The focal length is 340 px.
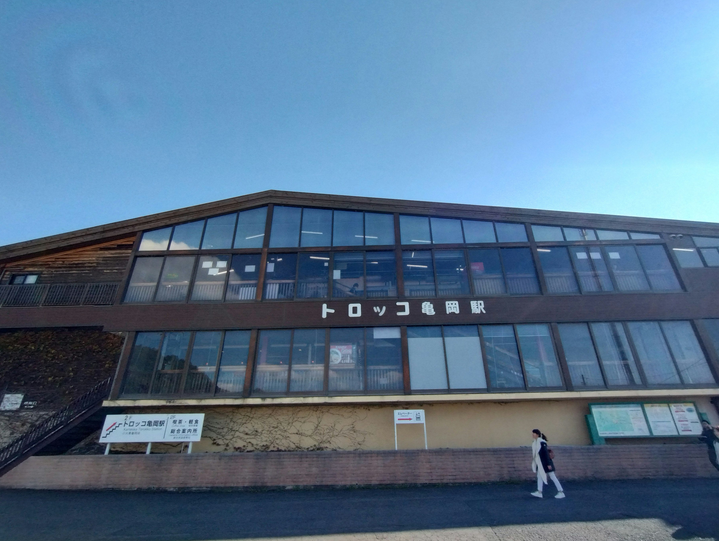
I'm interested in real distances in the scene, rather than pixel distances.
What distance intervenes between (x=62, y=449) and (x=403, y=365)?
11465 mm

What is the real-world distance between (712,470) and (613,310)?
498 centimetres

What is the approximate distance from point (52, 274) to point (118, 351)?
4.82 metres

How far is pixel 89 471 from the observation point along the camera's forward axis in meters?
9.97

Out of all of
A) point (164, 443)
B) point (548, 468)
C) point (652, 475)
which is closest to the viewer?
point (548, 468)

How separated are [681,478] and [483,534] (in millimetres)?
7584

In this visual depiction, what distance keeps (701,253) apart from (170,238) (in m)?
20.6

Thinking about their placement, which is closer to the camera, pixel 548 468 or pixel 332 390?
pixel 548 468

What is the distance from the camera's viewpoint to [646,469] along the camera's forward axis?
967 cm

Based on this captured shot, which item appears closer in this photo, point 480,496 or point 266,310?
point 480,496

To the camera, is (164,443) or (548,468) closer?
(548,468)

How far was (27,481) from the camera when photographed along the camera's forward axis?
989cm

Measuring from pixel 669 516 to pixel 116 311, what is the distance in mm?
16368

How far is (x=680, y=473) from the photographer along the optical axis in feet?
31.6

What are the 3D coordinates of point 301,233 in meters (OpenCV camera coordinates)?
(-2.26, -1.45, 13.42)

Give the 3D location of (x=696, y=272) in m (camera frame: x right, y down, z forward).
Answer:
(12.46, 0.09, 12.40)

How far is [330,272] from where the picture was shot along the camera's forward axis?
41.8 feet

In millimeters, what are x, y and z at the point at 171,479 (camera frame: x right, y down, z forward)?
(-5283, 5862, 9825)

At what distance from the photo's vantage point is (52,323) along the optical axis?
42.0 feet

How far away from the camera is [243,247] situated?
13.3 meters

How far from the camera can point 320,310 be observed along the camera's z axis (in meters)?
12.1

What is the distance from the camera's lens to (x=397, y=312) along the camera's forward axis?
1205 cm

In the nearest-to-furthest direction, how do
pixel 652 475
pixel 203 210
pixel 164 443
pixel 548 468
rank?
pixel 548 468
pixel 652 475
pixel 164 443
pixel 203 210
